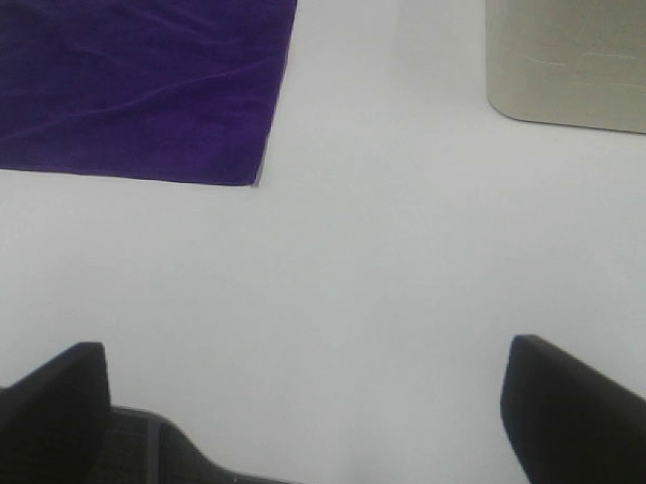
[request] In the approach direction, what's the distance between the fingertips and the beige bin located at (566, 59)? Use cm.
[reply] 32.6cm or so.
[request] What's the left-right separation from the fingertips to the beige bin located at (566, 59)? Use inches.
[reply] Something like 8.1in right.
